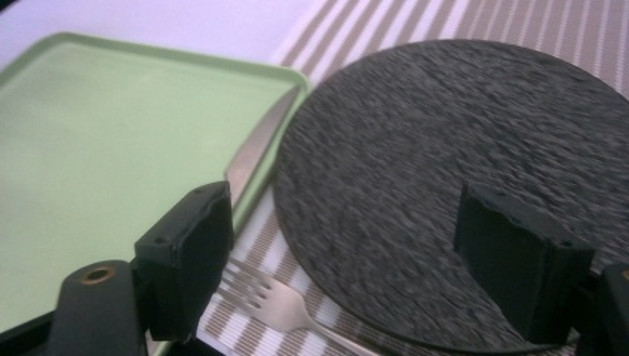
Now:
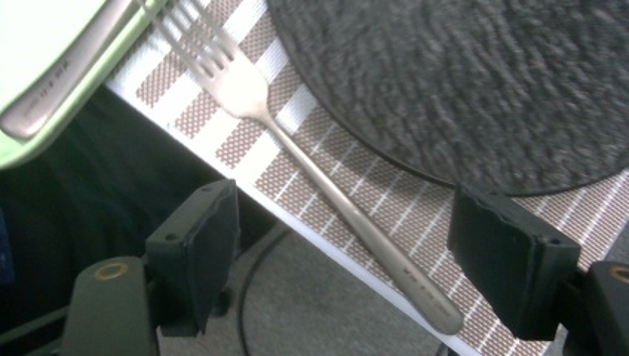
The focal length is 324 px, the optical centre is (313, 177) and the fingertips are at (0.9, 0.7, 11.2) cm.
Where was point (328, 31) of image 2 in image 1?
[335, 247]
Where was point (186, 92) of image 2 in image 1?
[239, 324]
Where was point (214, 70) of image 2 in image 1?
[259, 301]
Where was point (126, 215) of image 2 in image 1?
out of view
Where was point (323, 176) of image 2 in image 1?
out of view
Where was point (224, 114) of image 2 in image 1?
[273, 332]
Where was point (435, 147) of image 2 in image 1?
[450, 318]
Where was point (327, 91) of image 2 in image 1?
[344, 295]
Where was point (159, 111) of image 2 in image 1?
[222, 342]
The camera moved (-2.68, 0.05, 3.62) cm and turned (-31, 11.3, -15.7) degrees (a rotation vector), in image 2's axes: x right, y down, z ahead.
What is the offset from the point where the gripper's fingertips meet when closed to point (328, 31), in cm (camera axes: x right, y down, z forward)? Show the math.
In image 1: (335, 247)
Lens distortion: small
With the camera's turn undone = (335, 247) rotated by (31, -11.3, 15.7) degrees = (274, 62)
Parallax in x = 274 − 328 = -54 px
Pixels from centre = 274 − 313 = -39 px
Depth = (focal length × move right − pixels from centre × move ahead) ÷ parallax = (324 × (-2.68) − (-39) × 3.62) ÷ (-54) = (-868.32 − (-141.18)) ÷ (-54) = -727.14 ÷ (-54) = 13.5 cm
Right of the camera = (x − centre x) × depth ÷ focal length = (328 − 313) × 13.5 ÷ 324 = 0.6 cm
Down from the camera = (y − centre y) × depth ÷ focal length = (31 − 177) × 13.5 ÷ 324 = -6.1 cm
Offset = (right, down, depth) − fingertips = (0.6, -6.1, 13.5) − (0.9, 0.7, 11.2) = (-0.3, -6.8, 2.3) cm
Would closing now pinch that exact spot? no
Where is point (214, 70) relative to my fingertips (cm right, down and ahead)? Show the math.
In image 1: (259, 301)
Lens distortion: small
With the camera's turn undone = (259, 301) rotated by (31, -11.3, 15.7) degrees = (185, 94)
Parallax in x = 185 − 214 = -29 px
Pixels from centre = 185 − 313 = -128 px
Depth = (focal length × move right − pixels from centre × move ahead) ÷ parallax = (324 × (-2.68) − (-128) × 3.62) ÷ (-29) = (-868.32 − (-463.36)) ÷ (-29) = -404.96 ÷ (-29) = 14.0 cm
Right of the camera = (x − centre x) × depth ÷ focal length = (214 − 313) × 14.0 ÷ 324 = -4.3 cm
Down from the camera = (y − centre y) × depth ÷ focal length = (70 − 177) × 14.0 ÷ 324 = -4.6 cm
Offset = (right, down, depth) − fingertips = (-4.3, -4.6, 14.0) − (0.9, 0.7, 11.2) = (-5.2, -5.3, 2.8) cm
Would closing now pinch that exact spot? no
